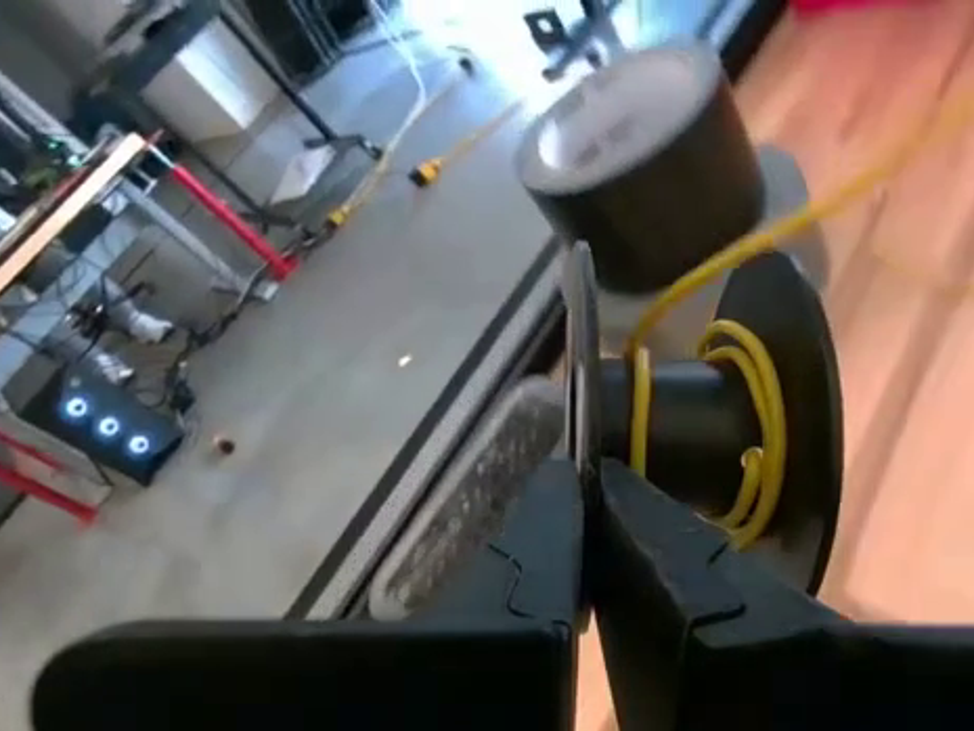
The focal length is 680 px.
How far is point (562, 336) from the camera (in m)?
0.42
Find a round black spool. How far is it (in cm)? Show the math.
Position in the image: (642, 179)
Endpoints: (556, 227), (737, 109)
Apparent size = sqrt((737 - 556)^2 + (227 - 109)^2) = 216 px
Actual size: about 9.7 cm
Depth = focal length * actual size / apparent size = 680 * 9.7 / 216 = 30.5 cm
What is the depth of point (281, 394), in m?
2.35
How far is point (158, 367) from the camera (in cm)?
299.5
